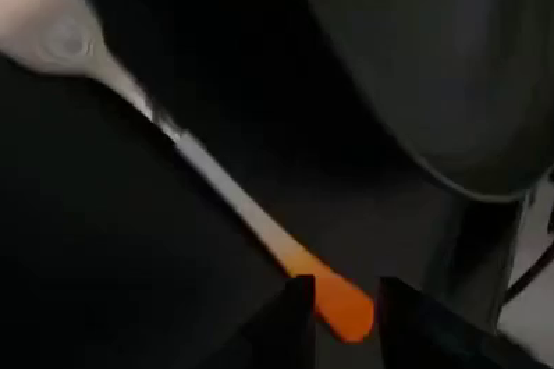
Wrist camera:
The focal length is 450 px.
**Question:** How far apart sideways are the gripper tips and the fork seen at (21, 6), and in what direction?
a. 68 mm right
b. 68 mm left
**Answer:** b.

